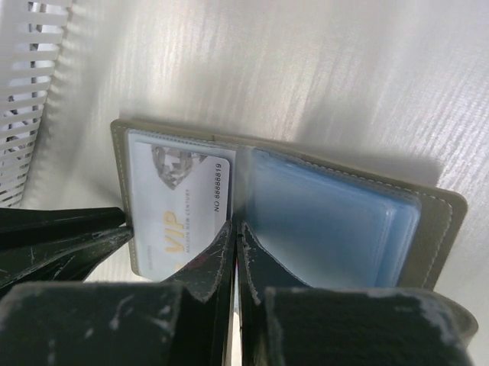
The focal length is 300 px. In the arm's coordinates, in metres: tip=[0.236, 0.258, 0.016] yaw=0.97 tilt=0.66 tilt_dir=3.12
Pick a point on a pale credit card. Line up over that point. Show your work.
Pale credit card: pixel (179, 186)
Spot straight below the gripper: (241, 221)
Error right in the image ≈ -0.031 m
Error up in the image ≈ 0.017 m
Image right, in the arm's axes = (cos(yaw), sin(yaw)) = (cos(0.97), sin(0.97)) = (0.565, 0.825)
Image up, in the arm's axes = (-sin(yaw), cos(yaw)) = (-0.825, 0.565)
Move = error right × image right + error up × image up = -0.031 × (0.565, 0.825) + 0.017 × (-0.825, 0.565) = (-0.032, -0.016) m
New position = tip + move = (0.236, 0.258) + (-0.032, -0.016) = (0.204, 0.242) m
Length of the move = √((-0.032)² + (-0.016)²) = 0.036 m
Lined up before the move (within 0.02 m)? 0.036 ≥ 0.02, so no
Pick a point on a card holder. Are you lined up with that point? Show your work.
Card holder: pixel (345, 226)
Spot straight below the gripper: (241, 221)
Error right in the image ≈ 0.051 m
Error up in the image ≈ 0.014 m
Image right, in the arm's axes = (cos(yaw), sin(yaw)) = (cos(0.97), sin(0.97)) = (0.565, 0.825)
Image up, in the arm's axes = (-sin(yaw), cos(yaw)) = (-0.825, 0.565)
Move = error right × image right + error up × image up = 0.051 × (0.565, 0.825) + 0.014 × (-0.825, 0.565) = (0.017, 0.050) m
New position = tip + move = (0.236, 0.258) + (0.017, 0.050) = (0.253, 0.308) m
Length of the move = √(0.017² + 0.050²) = 0.053 m
Lined up (within 0.02 m)? 0.053 ≥ 0.02, so no
